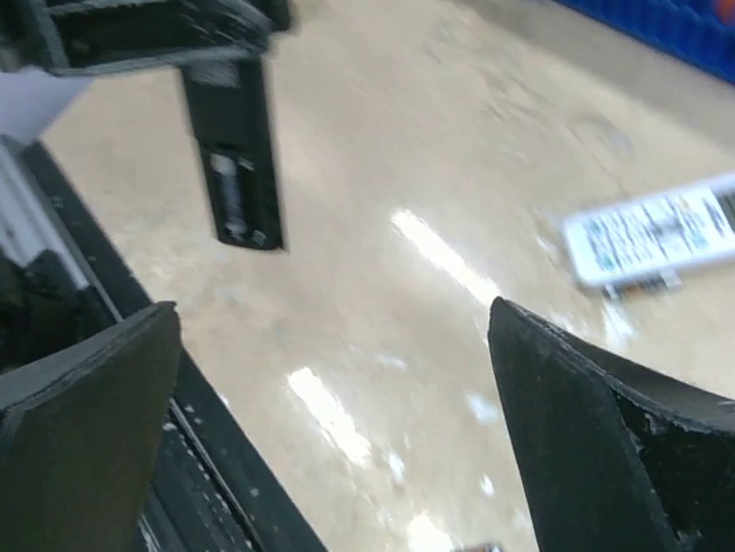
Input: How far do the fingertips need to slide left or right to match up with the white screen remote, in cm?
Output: Roughly 18.7 centimeters to the right for the white screen remote.
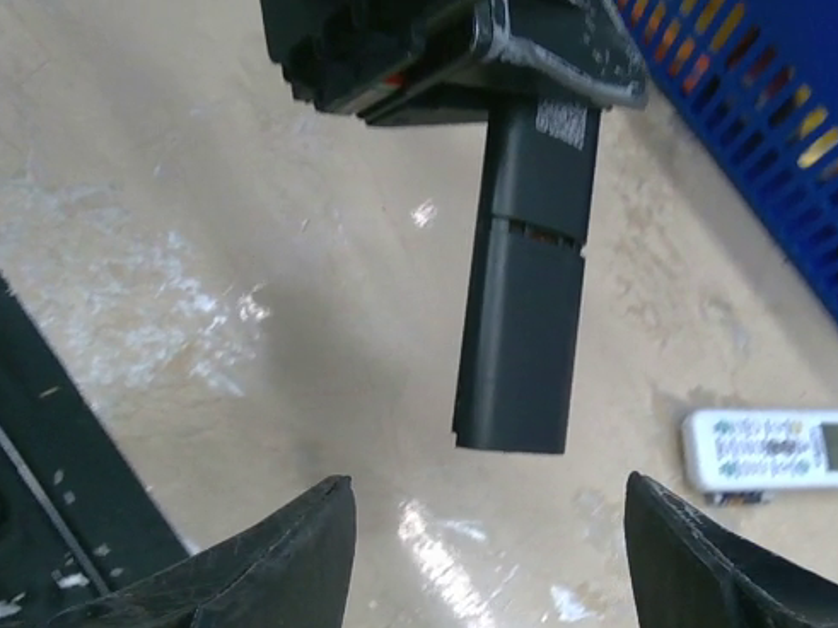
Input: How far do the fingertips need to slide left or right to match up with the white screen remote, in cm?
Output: Roughly 14.7 centimeters to the right for the white screen remote.
